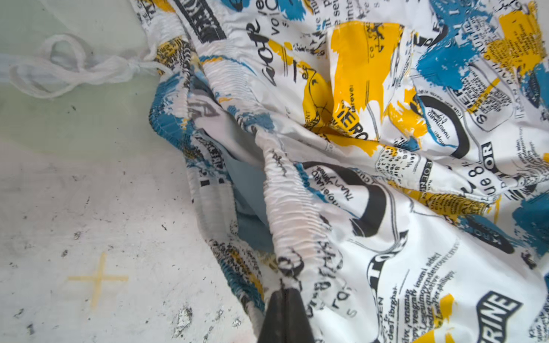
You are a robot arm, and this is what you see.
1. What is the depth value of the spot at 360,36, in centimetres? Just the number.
19.7
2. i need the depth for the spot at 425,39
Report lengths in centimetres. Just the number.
23.3
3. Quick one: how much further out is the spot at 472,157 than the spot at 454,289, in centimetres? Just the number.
7.8
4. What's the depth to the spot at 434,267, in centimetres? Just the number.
15.8
